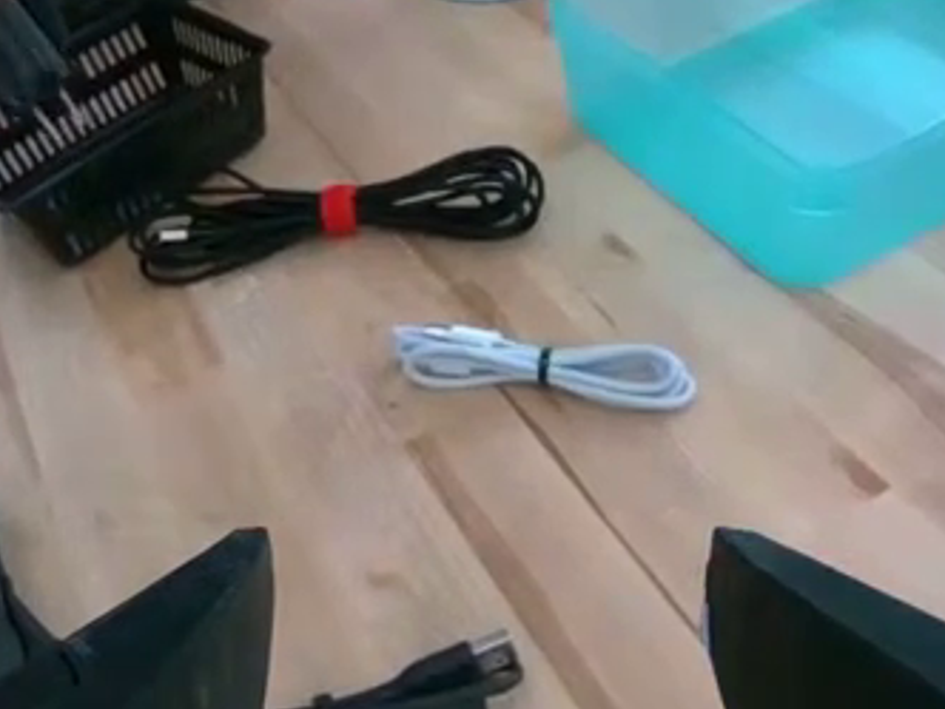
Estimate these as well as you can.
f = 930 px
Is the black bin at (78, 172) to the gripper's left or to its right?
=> left
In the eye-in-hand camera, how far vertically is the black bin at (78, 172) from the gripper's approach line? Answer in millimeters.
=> up: 14 mm
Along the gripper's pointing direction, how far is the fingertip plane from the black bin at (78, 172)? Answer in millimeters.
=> 347 mm
